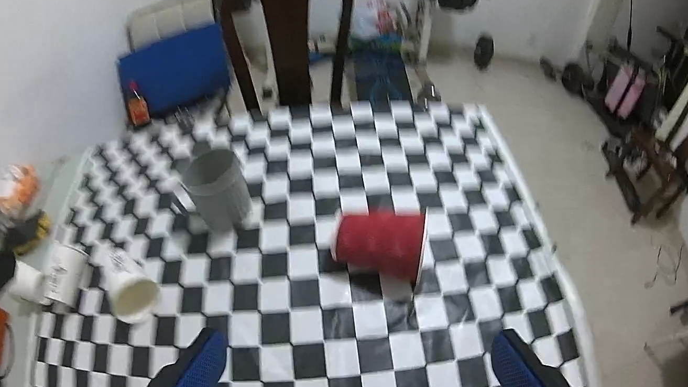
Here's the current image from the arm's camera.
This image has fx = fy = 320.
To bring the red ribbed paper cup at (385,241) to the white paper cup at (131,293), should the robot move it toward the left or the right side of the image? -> left
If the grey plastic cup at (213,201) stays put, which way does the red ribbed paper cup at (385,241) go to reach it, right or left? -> left
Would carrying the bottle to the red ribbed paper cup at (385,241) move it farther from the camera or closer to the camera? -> closer
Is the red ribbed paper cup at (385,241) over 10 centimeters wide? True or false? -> False
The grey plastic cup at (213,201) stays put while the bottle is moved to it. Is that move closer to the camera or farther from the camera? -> closer
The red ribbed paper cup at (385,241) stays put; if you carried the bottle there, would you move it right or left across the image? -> right
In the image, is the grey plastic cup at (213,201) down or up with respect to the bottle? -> down
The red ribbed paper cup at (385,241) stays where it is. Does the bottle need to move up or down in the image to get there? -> down
